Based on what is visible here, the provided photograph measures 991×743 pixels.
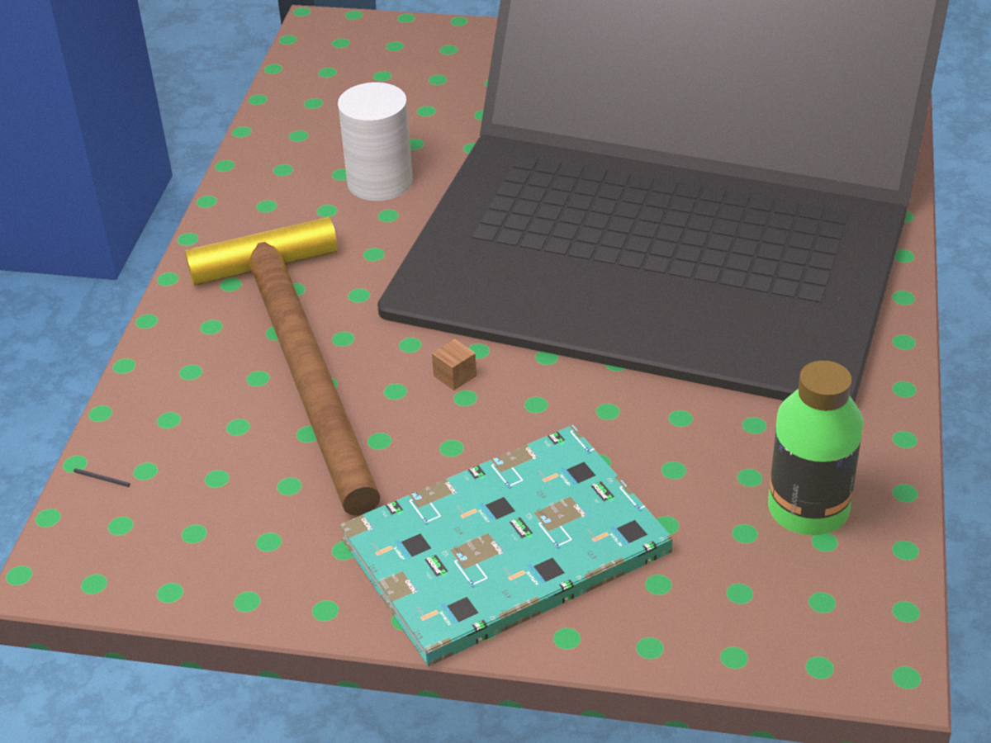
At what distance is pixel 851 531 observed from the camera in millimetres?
1045

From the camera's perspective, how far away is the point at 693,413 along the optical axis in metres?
1.129

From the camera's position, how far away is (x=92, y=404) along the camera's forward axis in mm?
1155

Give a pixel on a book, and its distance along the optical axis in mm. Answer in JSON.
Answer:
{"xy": [503, 542], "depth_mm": 1030}

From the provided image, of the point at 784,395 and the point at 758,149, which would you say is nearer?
the point at 784,395

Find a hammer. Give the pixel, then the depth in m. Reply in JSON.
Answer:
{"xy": [297, 341], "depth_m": 1.159}

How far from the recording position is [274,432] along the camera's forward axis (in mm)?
1129

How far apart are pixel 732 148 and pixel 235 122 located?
1.368 feet

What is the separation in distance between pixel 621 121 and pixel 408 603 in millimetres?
495

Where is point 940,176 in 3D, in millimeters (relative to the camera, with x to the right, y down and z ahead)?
(653, -287, 2465)

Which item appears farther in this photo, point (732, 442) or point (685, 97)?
point (685, 97)

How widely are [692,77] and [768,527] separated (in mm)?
417

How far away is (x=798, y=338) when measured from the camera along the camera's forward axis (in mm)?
1163

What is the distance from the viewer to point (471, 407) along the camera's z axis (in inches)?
44.90

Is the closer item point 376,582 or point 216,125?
point 376,582

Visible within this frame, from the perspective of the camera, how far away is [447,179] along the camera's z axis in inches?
52.66

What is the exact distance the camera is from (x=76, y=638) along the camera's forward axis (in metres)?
1.019

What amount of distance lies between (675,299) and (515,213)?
6.14 inches

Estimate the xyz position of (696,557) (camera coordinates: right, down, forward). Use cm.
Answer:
(12.4, 11.5, 103.3)
